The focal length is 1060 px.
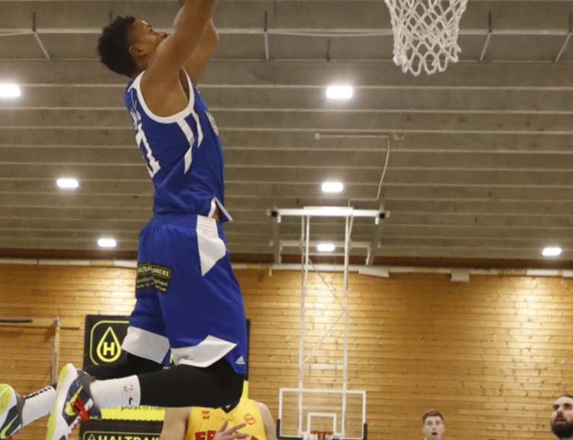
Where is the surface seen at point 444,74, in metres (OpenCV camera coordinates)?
(2.31, -2.11, 15.45)

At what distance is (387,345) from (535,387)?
3380 millimetres

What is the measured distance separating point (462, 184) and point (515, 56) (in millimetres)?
4919

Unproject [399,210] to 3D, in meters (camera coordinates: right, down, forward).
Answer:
(2.27, -0.18, 21.11)

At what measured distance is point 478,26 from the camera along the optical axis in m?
13.7

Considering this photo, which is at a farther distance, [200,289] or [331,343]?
[331,343]

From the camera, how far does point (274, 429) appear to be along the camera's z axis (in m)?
5.63

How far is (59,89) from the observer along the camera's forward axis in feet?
54.7

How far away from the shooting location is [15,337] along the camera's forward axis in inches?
946

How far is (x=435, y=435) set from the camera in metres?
9.98

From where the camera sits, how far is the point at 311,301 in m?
23.6

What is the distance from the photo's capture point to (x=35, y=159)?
1944cm

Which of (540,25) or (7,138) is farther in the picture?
(7,138)

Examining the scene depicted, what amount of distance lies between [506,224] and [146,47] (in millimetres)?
17618

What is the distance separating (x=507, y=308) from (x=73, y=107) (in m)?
11.2

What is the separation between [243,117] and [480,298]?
349 inches

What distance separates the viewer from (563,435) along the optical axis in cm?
739

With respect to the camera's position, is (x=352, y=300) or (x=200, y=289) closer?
(x=200, y=289)

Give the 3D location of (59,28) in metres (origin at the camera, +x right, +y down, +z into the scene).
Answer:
(-3.03, -2.55, 14.53)

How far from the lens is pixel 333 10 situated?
46.9 ft

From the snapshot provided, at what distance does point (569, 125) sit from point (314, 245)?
7709 millimetres

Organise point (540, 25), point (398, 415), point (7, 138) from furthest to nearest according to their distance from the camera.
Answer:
point (398, 415) → point (7, 138) → point (540, 25)

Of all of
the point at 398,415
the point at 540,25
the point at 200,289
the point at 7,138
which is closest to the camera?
the point at 200,289
